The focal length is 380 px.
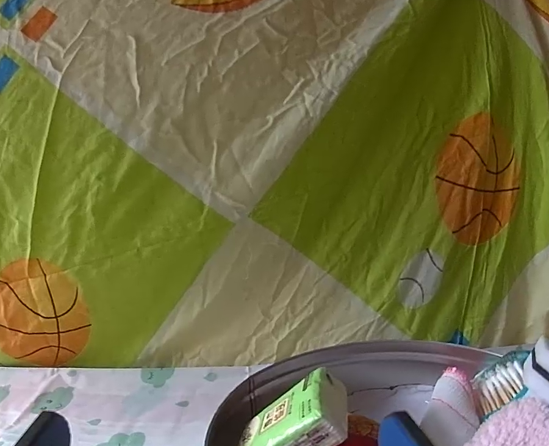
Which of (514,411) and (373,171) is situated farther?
(373,171)

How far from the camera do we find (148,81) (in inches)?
13.89

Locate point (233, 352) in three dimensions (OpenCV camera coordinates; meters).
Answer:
(-0.048, 0.152, 0.420)

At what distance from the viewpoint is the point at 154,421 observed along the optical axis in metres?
0.294

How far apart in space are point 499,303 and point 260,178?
35.2 centimetres

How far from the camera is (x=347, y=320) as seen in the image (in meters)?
0.423

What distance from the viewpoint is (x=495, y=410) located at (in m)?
0.214

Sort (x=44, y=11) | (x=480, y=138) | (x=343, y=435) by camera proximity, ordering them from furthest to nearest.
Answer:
(x=480, y=138)
(x=44, y=11)
(x=343, y=435)

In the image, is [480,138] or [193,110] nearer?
[193,110]

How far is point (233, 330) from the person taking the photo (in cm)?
41.7

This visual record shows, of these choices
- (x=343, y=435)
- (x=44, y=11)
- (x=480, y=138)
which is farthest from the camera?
(x=480, y=138)

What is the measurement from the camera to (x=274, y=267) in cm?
41.1

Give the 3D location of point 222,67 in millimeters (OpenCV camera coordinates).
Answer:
(-48, -164, 363)

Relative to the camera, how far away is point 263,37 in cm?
36.6

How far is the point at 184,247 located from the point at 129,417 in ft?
0.598

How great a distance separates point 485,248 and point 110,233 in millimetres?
446

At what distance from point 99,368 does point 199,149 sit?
29.0 cm

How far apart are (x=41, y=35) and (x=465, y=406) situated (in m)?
0.539

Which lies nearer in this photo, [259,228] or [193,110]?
[193,110]

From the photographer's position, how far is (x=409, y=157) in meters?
0.415

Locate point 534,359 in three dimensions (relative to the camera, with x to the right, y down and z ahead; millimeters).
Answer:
(167, 72, 182)

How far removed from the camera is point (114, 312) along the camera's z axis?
0.383 m

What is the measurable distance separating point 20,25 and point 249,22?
0.878ft
